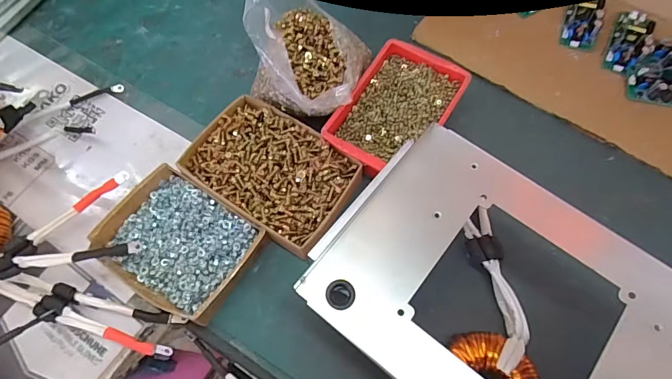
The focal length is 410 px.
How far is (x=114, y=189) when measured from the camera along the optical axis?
54.3 centimetres

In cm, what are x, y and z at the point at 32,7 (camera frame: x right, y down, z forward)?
(-51.9, -31.1, 69.8)

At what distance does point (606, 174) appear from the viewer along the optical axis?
22.40 inches

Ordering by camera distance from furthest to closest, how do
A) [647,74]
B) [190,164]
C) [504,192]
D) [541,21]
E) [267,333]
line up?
[541,21] → [647,74] → [190,164] → [267,333] → [504,192]

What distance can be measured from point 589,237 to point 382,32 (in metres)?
0.451

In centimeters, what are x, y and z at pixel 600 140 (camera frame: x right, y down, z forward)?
(38.5, -7.2, 59.7)

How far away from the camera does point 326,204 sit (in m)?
0.512

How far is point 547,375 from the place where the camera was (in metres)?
0.459

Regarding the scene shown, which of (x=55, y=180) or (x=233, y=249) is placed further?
(x=55, y=180)

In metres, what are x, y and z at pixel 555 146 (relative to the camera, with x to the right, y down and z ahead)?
(0.319, -0.062, 0.595)

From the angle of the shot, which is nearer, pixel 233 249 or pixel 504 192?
pixel 504 192

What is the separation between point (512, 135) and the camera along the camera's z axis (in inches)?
24.08

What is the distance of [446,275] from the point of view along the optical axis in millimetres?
502

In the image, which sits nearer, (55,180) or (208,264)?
(208,264)

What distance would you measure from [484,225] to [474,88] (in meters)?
0.223

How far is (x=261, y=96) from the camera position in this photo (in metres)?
0.587

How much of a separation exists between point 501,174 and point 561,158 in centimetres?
24.1

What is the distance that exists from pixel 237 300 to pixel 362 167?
0.745ft

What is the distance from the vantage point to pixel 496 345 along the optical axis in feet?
1.462

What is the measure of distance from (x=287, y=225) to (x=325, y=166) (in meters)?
0.089

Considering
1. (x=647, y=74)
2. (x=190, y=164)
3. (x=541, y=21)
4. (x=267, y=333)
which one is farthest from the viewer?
(x=541, y=21)

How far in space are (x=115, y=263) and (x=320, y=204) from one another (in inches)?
10.43

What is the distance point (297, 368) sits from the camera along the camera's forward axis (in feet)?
1.576
